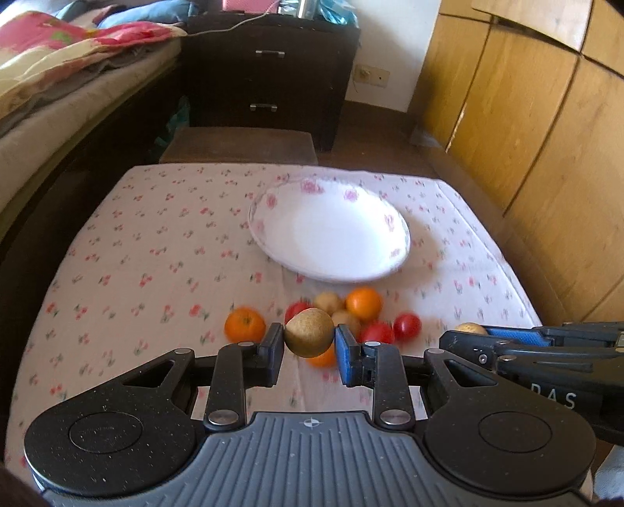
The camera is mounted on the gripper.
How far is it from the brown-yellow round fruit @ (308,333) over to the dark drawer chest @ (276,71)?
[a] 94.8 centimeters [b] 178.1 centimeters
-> a
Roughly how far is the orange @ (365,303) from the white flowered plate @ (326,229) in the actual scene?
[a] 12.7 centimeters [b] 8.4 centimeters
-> a
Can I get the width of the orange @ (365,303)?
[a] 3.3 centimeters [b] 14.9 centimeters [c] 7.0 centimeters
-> a
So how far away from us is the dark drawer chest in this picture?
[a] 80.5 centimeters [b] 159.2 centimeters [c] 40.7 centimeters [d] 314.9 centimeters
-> a
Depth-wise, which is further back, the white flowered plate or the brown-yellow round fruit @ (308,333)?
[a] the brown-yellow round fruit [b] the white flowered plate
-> b
